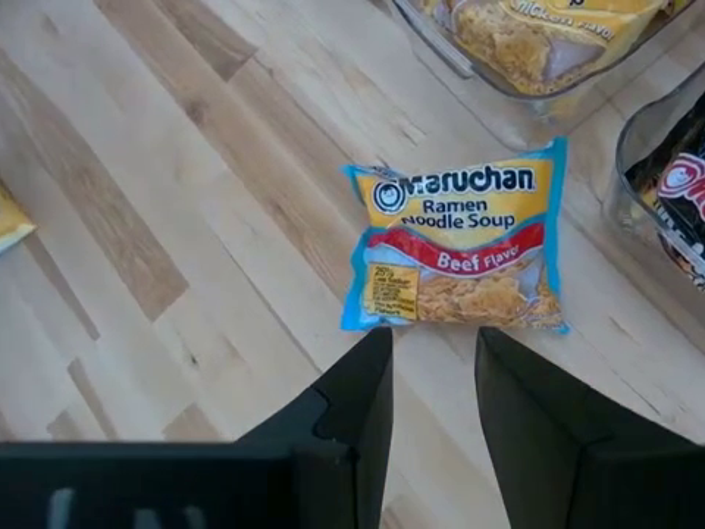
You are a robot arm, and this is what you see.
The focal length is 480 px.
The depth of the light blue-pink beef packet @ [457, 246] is 0.275 m.
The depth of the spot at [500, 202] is 0.270 m.
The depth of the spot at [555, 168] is 0.278 m.
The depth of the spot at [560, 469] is 0.061 m.
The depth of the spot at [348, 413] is 0.066 m.
